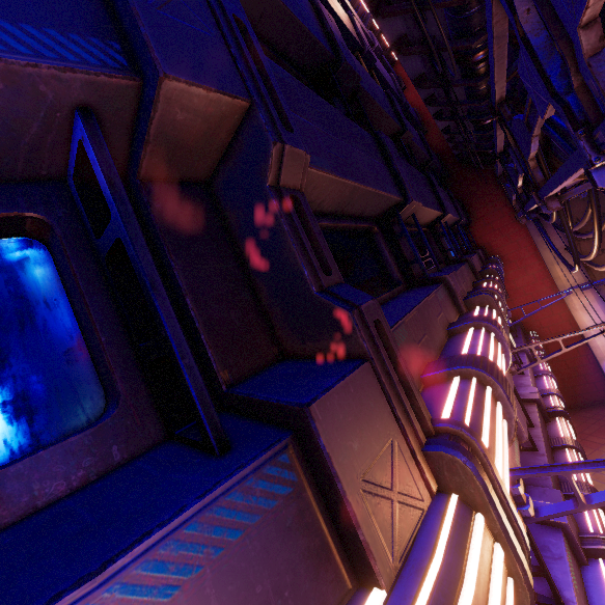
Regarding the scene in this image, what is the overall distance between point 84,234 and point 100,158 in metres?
0.42

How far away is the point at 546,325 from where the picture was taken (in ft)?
59.7

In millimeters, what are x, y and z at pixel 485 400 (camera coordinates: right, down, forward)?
(1492, 791, 2715)

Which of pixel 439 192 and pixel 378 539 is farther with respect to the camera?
pixel 439 192

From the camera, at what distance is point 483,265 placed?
47.4ft

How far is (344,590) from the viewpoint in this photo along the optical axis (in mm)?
1323

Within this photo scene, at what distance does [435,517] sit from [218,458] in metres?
1.05

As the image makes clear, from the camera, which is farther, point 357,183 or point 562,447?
point 562,447

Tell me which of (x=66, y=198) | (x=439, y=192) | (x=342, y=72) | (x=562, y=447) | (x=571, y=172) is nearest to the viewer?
(x=66, y=198)

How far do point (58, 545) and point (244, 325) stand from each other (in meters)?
1.14

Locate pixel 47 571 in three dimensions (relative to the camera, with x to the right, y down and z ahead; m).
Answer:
(-0.74, 0.78, 1.00)

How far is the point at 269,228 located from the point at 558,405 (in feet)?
41.6

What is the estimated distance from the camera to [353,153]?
4.51 metres

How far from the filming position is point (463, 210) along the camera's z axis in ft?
61.7

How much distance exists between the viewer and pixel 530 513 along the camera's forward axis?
403cm

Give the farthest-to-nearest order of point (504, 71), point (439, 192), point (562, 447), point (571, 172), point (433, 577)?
point (439, 192) → point (562, 447) → point (504, 71) → point (571, 172) → point (433, 577)

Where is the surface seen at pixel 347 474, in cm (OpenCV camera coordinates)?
(18, 68, 134)

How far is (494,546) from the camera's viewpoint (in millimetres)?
1597

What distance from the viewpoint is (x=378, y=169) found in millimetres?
5342

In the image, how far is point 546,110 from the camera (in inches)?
150

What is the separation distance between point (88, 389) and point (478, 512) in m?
2.01

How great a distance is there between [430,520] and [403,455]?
29 cm

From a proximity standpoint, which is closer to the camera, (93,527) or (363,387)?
(93,527)
